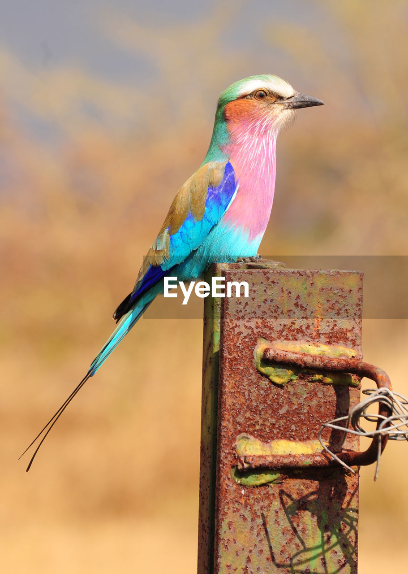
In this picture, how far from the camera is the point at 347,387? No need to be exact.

about 548 millimetres

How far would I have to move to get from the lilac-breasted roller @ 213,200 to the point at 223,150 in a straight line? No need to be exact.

about 52 millimetres

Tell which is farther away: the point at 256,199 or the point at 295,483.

the point at 256,199

